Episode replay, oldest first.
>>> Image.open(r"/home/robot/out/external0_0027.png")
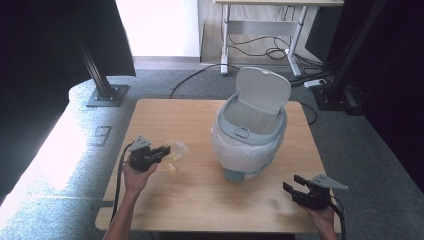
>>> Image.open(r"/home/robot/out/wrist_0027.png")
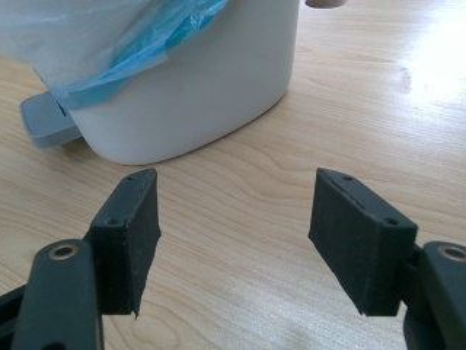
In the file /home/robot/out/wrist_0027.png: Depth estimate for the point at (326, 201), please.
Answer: roughly 9.7 centimetres
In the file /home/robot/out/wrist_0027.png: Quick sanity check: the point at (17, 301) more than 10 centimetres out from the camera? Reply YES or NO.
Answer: NO
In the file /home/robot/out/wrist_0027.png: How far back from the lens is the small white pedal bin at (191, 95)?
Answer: roughly 19.0 centimetres
